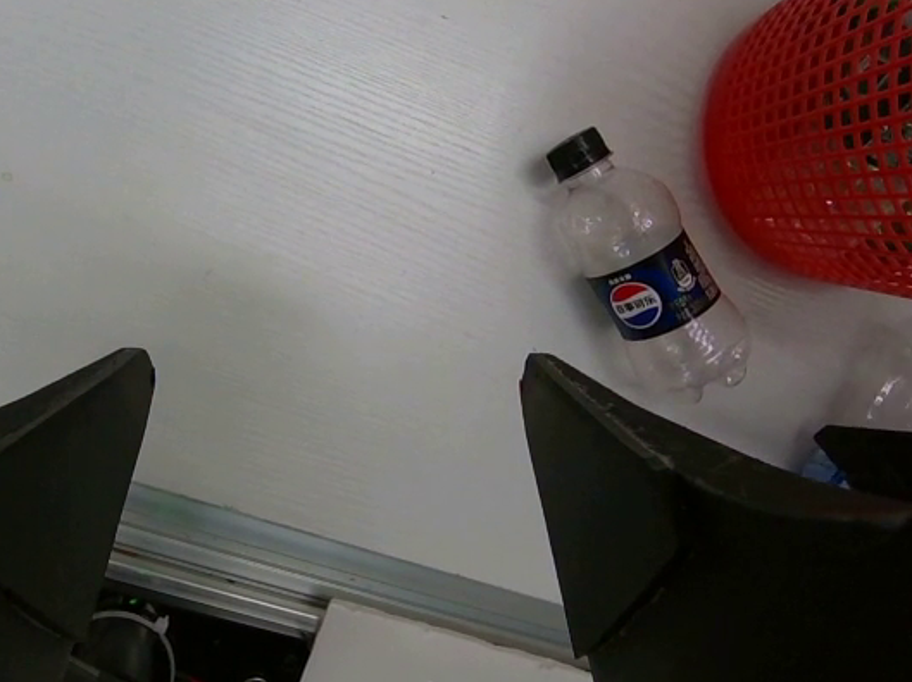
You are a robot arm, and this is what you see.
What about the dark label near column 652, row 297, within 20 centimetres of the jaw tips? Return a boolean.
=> false
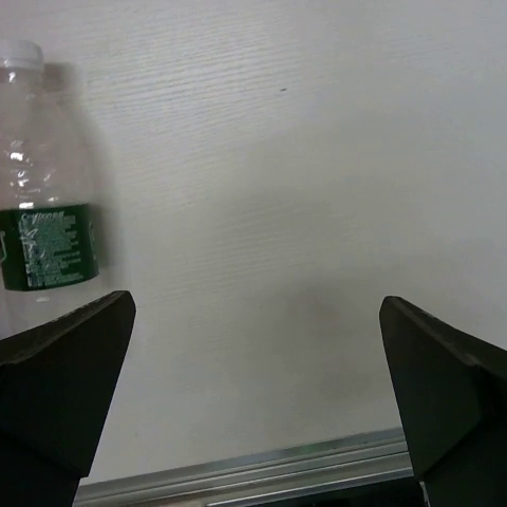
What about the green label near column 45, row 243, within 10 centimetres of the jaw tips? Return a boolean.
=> false
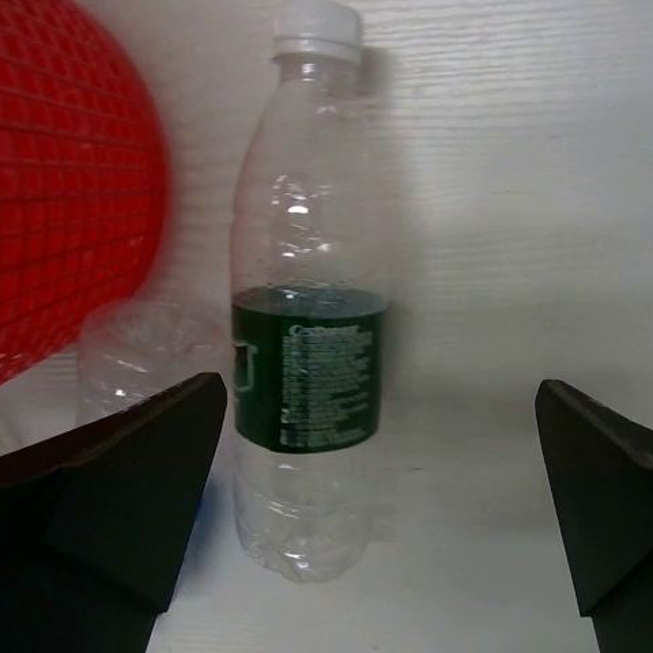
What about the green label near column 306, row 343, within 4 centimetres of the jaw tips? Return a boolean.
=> false
